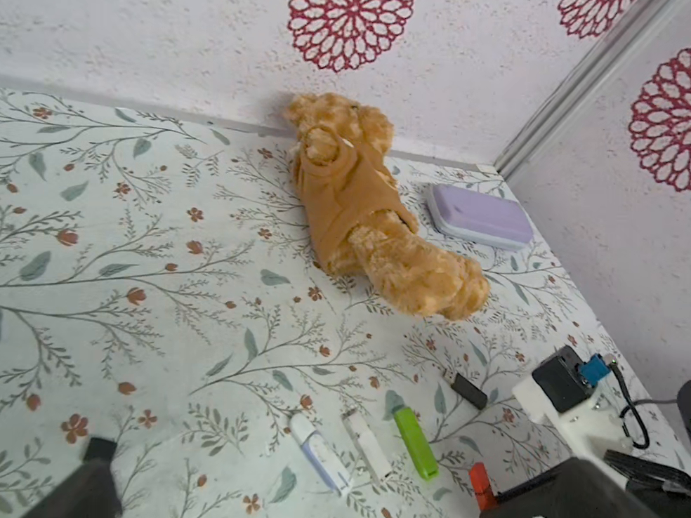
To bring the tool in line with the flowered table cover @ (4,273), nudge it left.
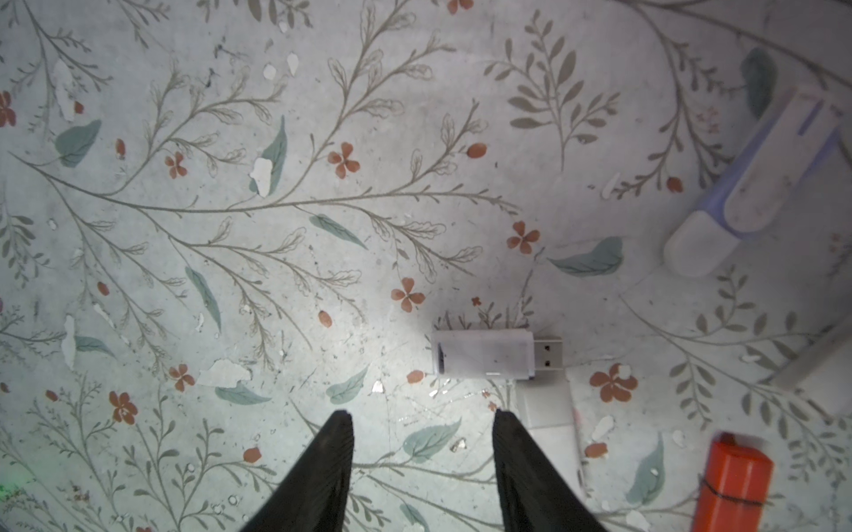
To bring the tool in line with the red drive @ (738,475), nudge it right.
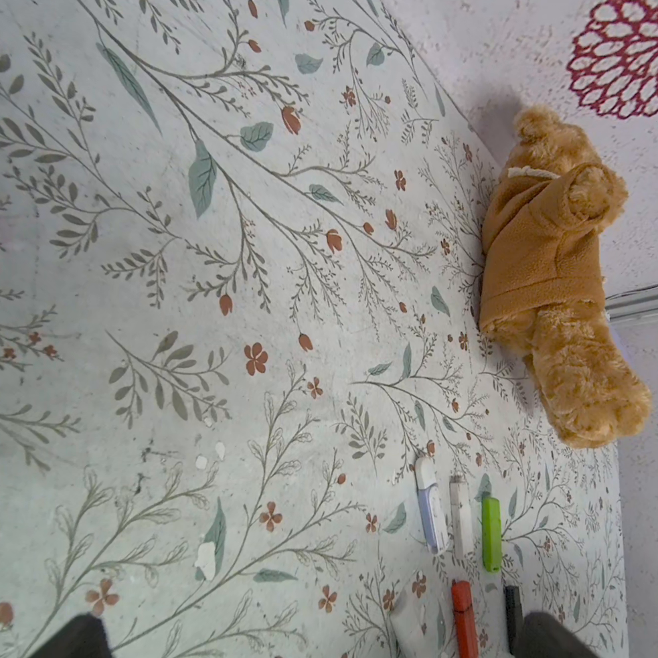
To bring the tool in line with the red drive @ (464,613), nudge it right.
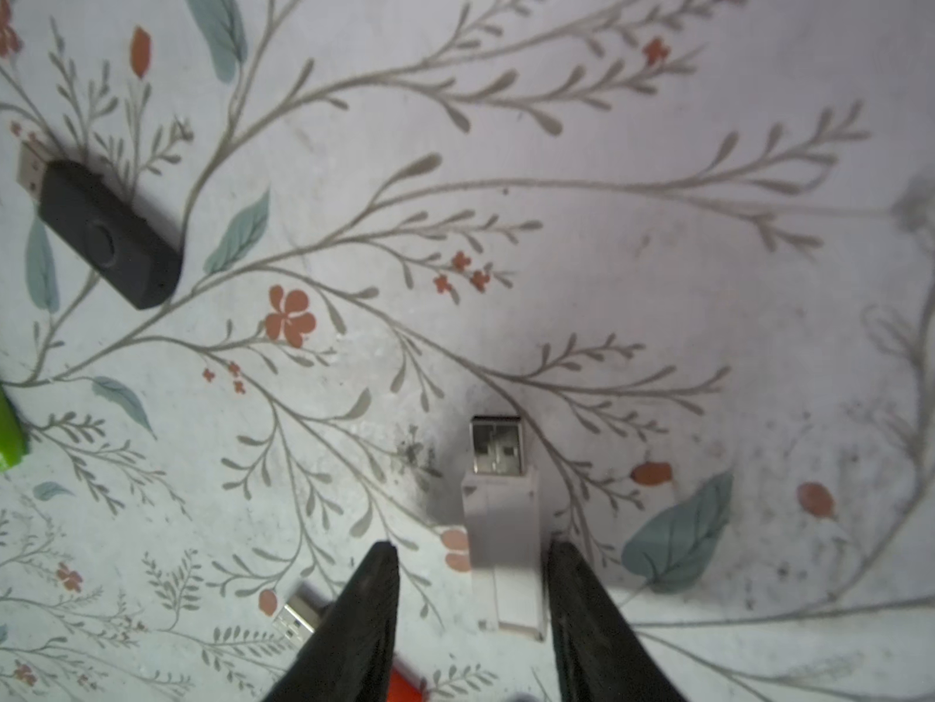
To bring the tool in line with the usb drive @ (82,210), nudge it left.
